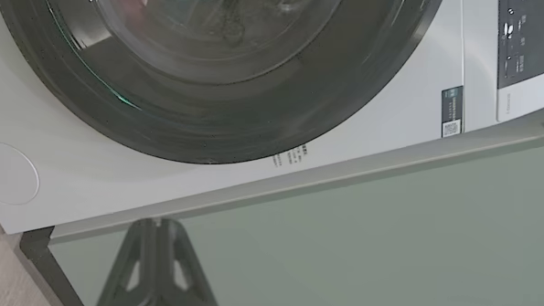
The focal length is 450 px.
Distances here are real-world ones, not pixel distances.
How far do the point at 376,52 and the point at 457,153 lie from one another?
0.20m

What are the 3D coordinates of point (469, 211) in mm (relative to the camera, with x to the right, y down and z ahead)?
(272, 84, 700)

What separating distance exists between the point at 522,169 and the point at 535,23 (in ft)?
0.66

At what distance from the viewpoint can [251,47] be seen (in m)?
0.56

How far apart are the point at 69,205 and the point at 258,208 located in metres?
0.29

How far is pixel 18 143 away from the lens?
0.59 m

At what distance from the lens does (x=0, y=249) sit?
0.68 meters

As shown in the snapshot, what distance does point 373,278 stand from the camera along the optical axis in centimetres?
75.8

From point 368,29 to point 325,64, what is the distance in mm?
57

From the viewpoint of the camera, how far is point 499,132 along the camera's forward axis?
660 mm

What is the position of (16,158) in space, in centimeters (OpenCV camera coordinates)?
(-37.2, 0.6, 60.0)

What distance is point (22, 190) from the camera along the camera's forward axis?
2.062ft

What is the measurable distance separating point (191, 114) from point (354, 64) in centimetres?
19.4

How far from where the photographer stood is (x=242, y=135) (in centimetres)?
55.8

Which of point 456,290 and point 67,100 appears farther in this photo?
point 456,290

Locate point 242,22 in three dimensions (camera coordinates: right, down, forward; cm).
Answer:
(-3.7, -15.8, 55.5)

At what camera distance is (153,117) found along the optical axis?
544mm

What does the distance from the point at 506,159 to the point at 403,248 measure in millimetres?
186

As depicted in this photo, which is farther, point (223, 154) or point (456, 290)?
point (456, 290)

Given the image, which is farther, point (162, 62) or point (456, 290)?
point (456, 290)

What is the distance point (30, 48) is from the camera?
1.611 ft
